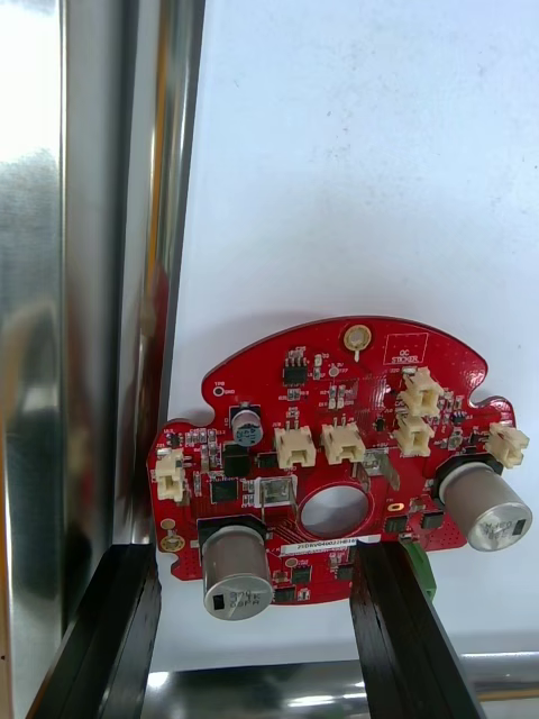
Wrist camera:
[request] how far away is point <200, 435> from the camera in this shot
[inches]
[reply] 3.8 inches
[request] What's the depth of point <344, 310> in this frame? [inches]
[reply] 4.2 inches
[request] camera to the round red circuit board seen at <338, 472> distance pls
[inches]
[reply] 4.3 inches
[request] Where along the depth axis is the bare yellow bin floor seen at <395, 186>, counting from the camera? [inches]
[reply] Not found
